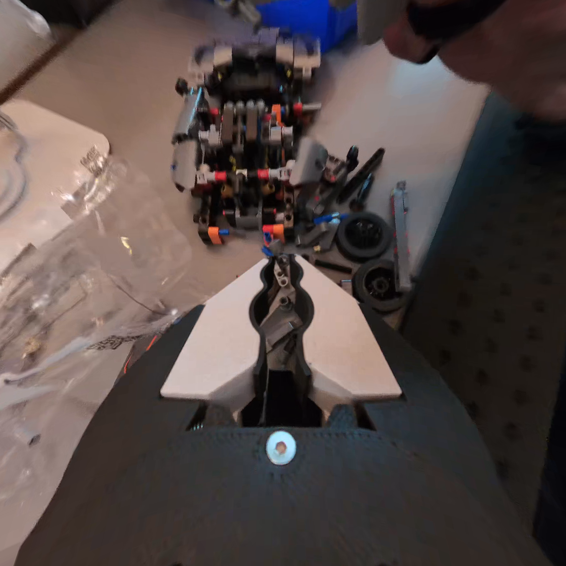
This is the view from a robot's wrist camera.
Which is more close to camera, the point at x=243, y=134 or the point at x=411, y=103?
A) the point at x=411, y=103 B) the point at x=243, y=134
B)
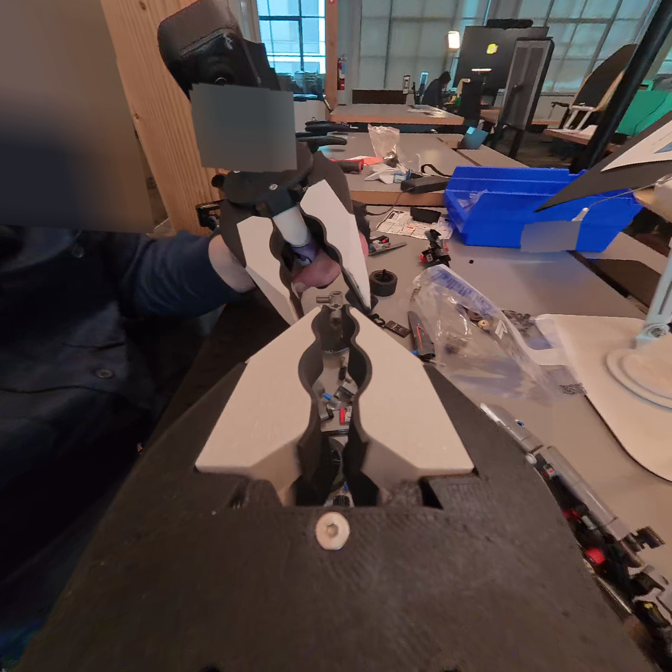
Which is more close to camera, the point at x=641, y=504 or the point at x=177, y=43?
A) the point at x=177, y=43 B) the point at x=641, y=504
A)
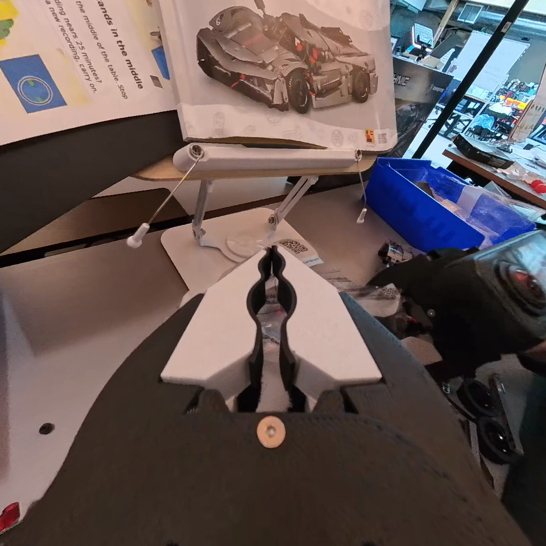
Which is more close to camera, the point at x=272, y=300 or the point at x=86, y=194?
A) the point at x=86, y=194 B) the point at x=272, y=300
A)
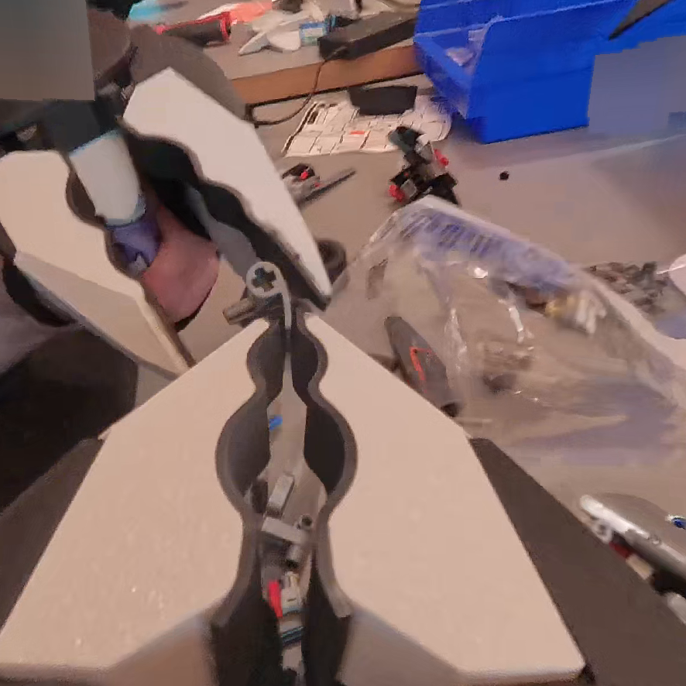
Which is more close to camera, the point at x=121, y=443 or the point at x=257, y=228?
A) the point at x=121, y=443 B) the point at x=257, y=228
A)
